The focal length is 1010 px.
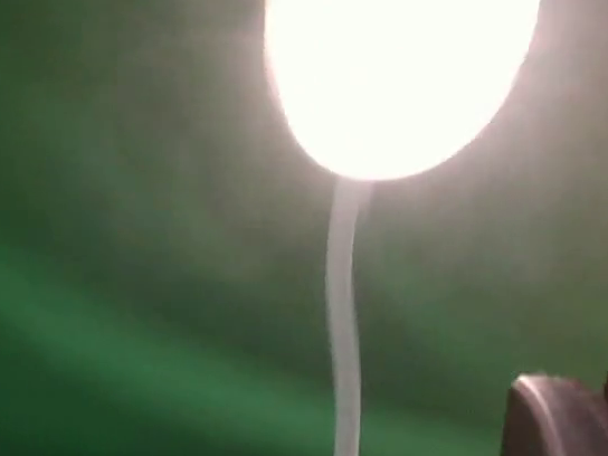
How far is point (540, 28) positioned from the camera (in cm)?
65.7

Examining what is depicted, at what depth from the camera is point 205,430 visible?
25.87 inches

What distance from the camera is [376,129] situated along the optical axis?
0.328 metres

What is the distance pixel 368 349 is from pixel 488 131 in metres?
0.164

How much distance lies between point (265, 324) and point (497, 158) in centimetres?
18.7

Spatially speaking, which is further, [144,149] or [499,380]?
[499,380]

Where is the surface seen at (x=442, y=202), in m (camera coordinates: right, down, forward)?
(0.090, -0.017, 0.671)

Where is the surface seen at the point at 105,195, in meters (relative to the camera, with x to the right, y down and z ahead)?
(-0.122, -0.020, 0.614)

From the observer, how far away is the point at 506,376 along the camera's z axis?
0.713m

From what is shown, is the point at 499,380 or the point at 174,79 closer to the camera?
the point at 174,79

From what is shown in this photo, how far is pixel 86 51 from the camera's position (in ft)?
1.933

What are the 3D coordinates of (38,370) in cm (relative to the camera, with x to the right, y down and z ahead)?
(-16.7, 9.0, 62.7)

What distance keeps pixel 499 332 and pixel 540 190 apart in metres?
0.101

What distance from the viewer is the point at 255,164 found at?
2.070ft

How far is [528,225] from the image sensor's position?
68.9 cm

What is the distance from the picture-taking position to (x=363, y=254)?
66.7cm

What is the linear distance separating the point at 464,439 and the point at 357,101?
1.461 ft

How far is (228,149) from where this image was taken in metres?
0.624

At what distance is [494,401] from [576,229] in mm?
130

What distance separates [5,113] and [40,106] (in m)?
0.022
